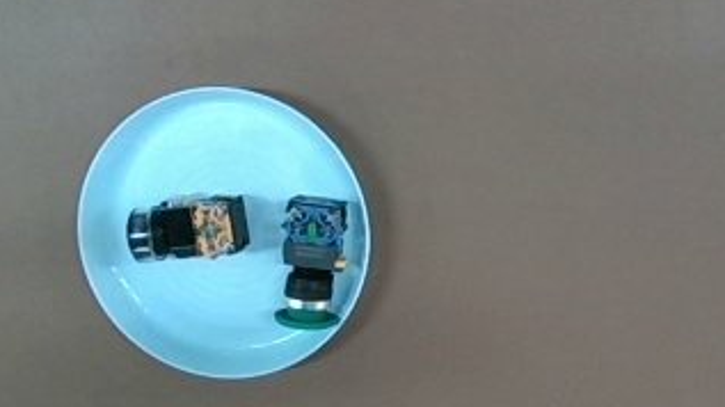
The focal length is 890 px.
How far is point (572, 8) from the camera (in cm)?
53.3
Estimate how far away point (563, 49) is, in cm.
53.7
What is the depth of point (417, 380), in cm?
57.2
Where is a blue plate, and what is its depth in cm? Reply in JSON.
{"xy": [197, 312], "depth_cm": 57.2}
